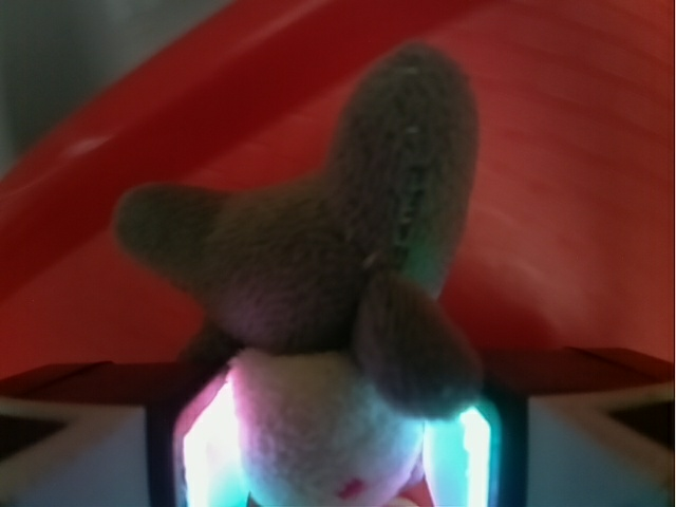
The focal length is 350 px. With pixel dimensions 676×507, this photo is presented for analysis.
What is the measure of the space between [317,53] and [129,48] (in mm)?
60

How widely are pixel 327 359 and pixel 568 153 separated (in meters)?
0.09

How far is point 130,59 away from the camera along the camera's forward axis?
10.3 cm

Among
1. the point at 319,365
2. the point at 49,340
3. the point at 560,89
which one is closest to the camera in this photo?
the point at 319,365

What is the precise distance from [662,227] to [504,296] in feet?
0.17

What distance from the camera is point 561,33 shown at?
0.291ft

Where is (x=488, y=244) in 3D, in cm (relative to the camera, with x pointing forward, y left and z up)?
(9.7, -4.7, 0.4)

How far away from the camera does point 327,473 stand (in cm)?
6.5

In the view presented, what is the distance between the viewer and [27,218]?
10.4cm

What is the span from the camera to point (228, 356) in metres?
0.07

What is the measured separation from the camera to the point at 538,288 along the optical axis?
9.6 cm

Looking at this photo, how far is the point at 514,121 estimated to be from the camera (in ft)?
0.30

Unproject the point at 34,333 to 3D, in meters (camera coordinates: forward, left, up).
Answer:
(0.111, 0.098, -0.025)

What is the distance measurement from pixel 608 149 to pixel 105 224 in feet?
0.49

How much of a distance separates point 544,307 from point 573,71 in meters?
0.07

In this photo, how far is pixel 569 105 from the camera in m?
0.09

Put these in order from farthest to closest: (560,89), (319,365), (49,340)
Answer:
(49,340)
(560,89)
(319,365)

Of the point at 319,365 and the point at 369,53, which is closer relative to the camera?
the point at 319,365

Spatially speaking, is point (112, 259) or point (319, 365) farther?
point (112, 259)

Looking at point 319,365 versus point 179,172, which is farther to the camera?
point 179,172

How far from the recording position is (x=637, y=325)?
0.10m

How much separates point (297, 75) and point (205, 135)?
31 mm

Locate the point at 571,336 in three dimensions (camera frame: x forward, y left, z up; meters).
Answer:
(0.097, -0.073, -0.023)
